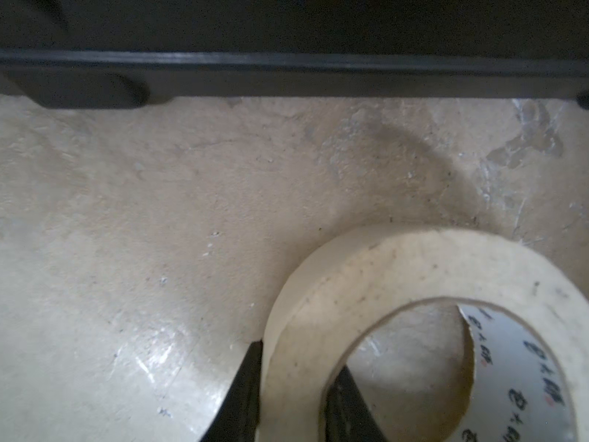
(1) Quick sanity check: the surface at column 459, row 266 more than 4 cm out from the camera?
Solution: yes
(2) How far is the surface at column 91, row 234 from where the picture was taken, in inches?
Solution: It's 4.2 in away.
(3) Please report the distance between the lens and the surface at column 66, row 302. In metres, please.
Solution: The surface at column 66, row 302 sits about 0.106 m away.
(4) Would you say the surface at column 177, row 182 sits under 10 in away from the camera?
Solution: yes
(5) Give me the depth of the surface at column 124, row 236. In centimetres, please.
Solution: Maybe 10.8 cm.
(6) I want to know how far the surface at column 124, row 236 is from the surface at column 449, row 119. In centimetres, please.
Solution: I get 16.0 cm.
